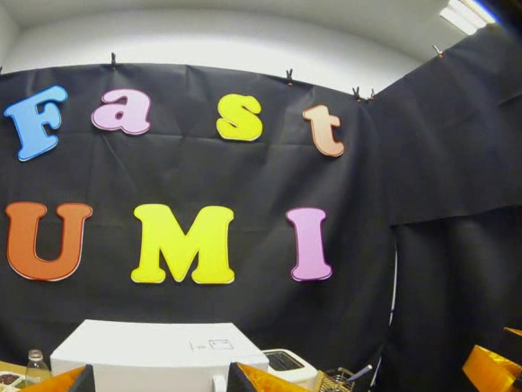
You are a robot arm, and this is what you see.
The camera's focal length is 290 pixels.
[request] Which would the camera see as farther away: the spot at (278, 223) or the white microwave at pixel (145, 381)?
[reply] The spot at (278, 223).
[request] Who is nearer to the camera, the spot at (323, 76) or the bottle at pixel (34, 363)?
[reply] The bottle at pixel (34, 363).
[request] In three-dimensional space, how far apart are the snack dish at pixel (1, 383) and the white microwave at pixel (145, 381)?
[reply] ~18.4 inches.
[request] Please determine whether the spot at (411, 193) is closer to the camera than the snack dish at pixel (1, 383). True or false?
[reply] False.
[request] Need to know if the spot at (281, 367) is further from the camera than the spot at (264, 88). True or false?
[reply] False.
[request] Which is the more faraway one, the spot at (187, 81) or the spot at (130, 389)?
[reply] The spot at (187, 81).
